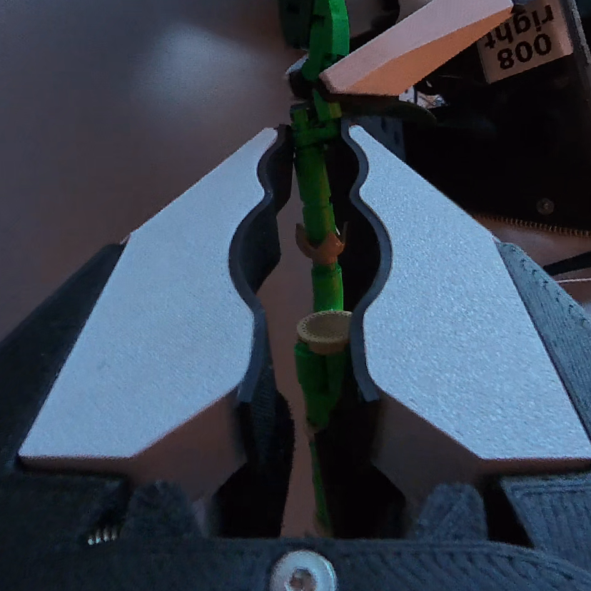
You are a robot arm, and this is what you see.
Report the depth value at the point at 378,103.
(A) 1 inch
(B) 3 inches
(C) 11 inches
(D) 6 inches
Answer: D
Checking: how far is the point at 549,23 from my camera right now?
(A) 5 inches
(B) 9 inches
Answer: B
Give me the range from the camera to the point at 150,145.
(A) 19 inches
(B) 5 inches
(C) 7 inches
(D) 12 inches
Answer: C
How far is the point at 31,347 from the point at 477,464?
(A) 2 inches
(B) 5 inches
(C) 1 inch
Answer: A
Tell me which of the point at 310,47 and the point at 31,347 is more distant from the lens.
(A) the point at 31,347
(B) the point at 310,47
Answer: B
